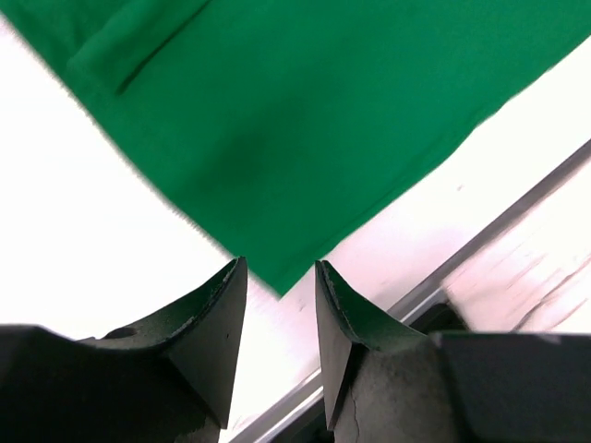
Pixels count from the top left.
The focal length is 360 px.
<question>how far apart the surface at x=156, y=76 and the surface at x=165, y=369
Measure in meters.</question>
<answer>0.167 m</answer>
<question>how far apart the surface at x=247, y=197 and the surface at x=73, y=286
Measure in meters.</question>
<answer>0.117 m</answer>
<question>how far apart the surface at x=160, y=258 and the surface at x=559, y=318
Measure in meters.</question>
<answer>0.343 m</answer>
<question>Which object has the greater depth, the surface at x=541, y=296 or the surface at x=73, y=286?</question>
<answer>The surface at x=541, y=296</answer>
